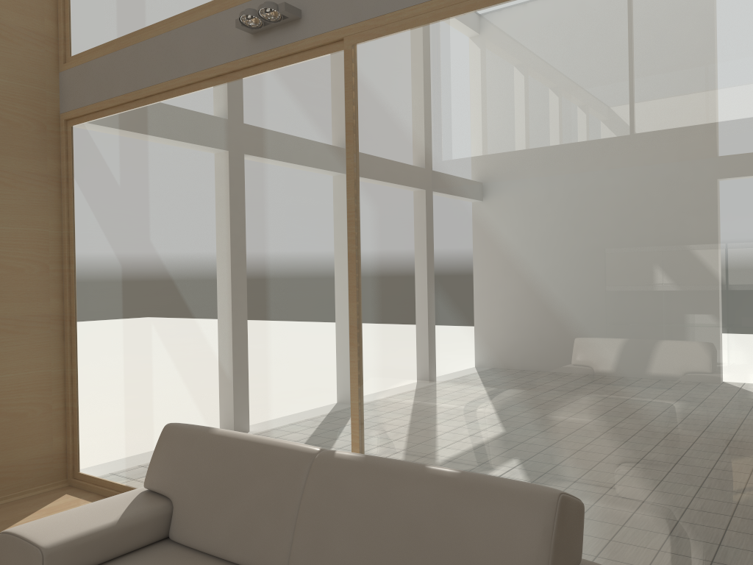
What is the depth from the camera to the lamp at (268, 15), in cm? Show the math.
Opposite edges: (236, 27), (297, 8)
Actual span parallel to the image plane ≈ 33.6 cm
Span in the image = √((297 - 236)² + (27 - 8)²) = 64 px
Focal length ≈ 650 px
Distance from the camera = focal length · actual span / span in the image = 650 · 33.6 / 64 = 341.2 cm
